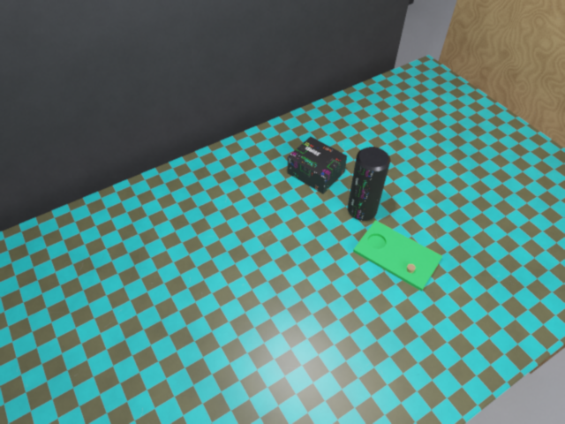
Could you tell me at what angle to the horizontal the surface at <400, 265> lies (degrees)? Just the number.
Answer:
0
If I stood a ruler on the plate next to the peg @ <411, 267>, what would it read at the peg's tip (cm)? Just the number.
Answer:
0.8
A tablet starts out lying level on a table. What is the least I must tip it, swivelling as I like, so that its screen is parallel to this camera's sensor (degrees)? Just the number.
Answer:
38
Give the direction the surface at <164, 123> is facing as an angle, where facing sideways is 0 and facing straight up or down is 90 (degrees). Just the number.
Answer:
0
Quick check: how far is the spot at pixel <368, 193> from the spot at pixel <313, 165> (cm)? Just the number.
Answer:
12.8
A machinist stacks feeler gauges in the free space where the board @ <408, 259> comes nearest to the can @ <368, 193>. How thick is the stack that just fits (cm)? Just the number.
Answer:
0.7
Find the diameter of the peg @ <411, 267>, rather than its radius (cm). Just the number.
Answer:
1.2
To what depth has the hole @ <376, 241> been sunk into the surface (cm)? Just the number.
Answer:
0.6
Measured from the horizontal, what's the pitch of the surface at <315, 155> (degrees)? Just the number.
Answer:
0
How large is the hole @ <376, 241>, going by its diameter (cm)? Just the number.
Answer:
3.1
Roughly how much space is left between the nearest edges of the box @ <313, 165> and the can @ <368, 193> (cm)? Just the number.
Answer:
4.9
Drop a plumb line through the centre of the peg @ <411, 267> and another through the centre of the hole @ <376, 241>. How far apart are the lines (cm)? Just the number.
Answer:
7.2
